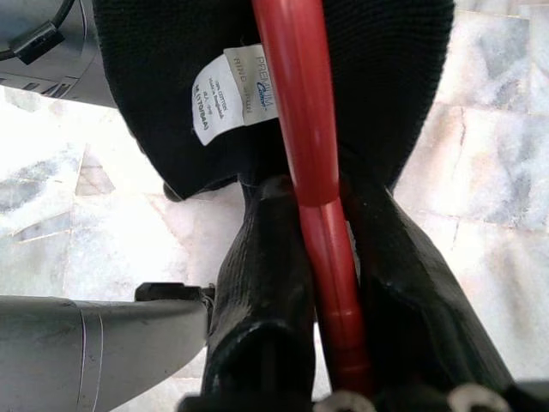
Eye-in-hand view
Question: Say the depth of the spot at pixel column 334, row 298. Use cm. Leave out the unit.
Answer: 6.0

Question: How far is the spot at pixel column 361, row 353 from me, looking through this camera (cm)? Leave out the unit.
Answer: 6.1

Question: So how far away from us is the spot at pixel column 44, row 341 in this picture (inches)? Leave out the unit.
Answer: 8.3

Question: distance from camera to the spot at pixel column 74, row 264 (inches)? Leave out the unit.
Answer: 30.6

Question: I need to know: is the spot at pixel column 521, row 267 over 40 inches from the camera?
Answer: Nope.

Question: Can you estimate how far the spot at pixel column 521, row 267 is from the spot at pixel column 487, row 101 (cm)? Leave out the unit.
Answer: 39.4

